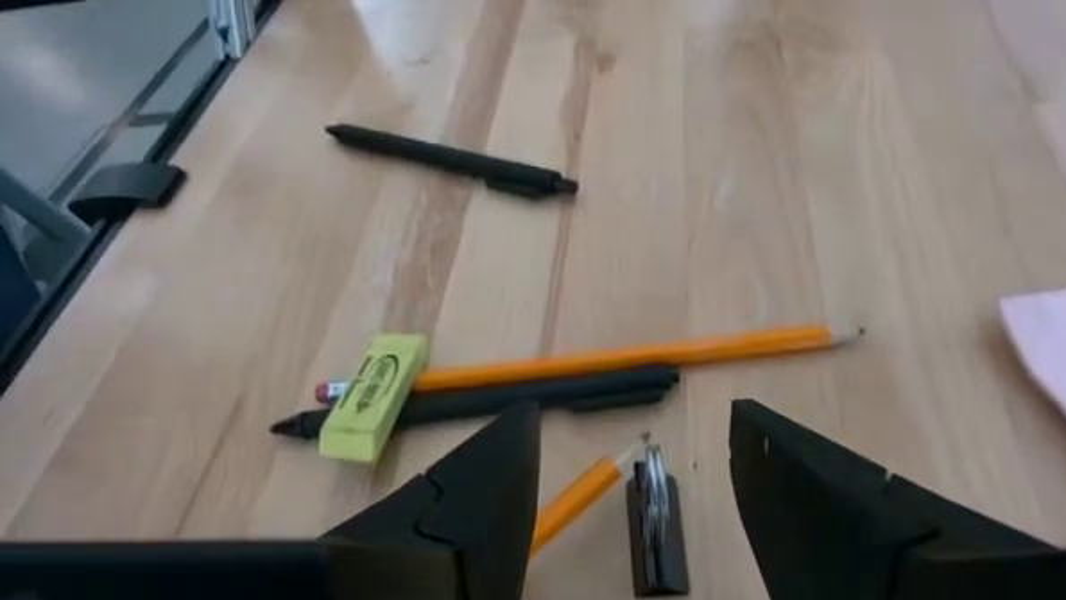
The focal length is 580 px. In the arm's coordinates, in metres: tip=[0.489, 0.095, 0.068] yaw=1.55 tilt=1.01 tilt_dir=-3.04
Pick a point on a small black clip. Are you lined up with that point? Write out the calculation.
Small black clip: pixel (654, 520)
Going straight down, the gripper lands at: (653, 521)
Gap right in the image ~ 0.000 m
Gap up in the image ~ 0.000 m
Image right, in the arm's axes = (cos(yaw), sin(yaw)) = (cos(1.55), sin(1.55)) = (0.021, 1.000)
Image up, in the arm's axes = (-sin(yaw), cos(yaw)) = (-1.000, 0.021)
Move = gap right * image right + gap up * image up = 0.000 * (0.021, 1.000) + 0.000 * (-1.000, 0.021) = (0.000, 0.000) m
Goal = tip + move = (0.489, 0.095) + (0.000, 0.000) = (0.489, 0.095) m
Length of the move = sqrt(0.000**2 + 0.000**2) = 0.000 m
Lined up (within 0.02 m)? 0.000 < 0.02, so yes
